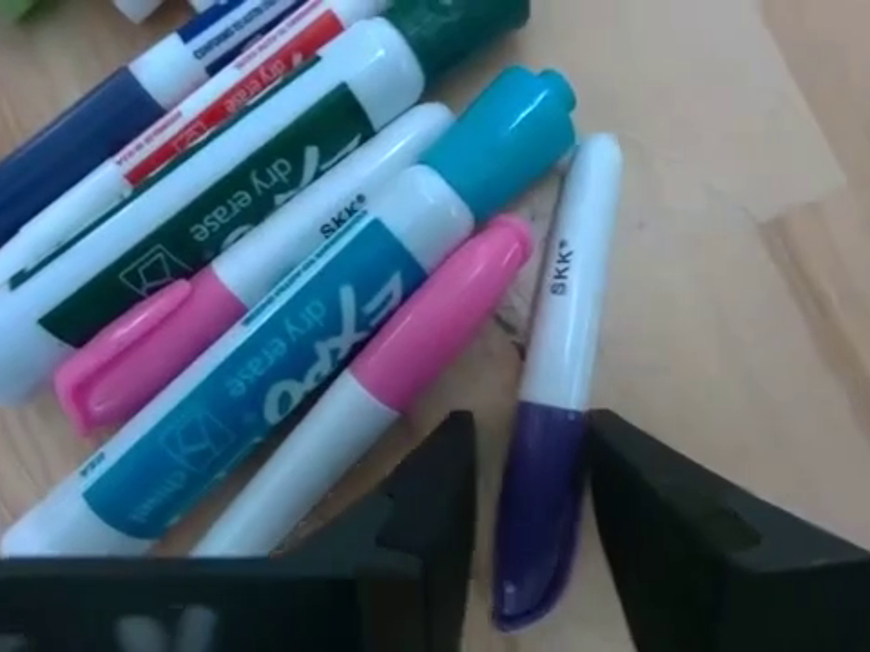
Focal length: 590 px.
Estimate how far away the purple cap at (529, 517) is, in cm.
10.7
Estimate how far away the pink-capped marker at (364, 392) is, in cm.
10.0
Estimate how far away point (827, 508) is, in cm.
11.2
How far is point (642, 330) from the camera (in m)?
0.11
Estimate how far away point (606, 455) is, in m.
0.09
